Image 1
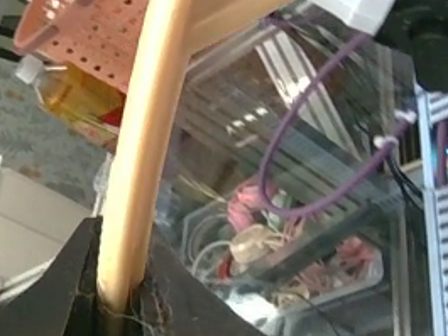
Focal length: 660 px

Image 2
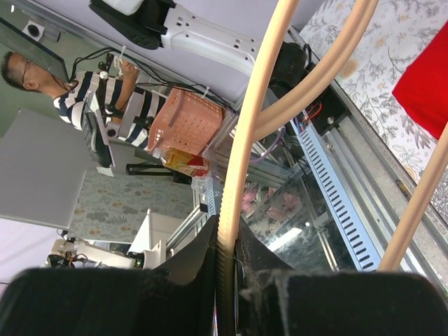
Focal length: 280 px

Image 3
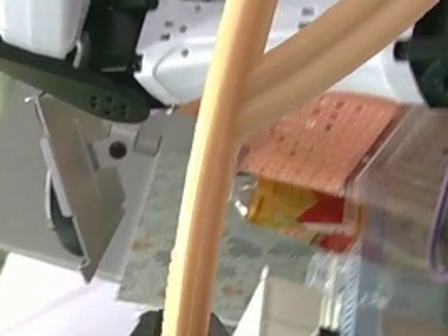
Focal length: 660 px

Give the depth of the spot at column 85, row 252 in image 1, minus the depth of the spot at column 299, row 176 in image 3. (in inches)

-32.7

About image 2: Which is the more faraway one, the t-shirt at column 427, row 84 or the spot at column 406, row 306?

t-shirt at column 427, row 84

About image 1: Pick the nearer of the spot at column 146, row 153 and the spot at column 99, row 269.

spot at column 146, row 153

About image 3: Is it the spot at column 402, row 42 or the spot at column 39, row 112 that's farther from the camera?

spot at column 39, row 112

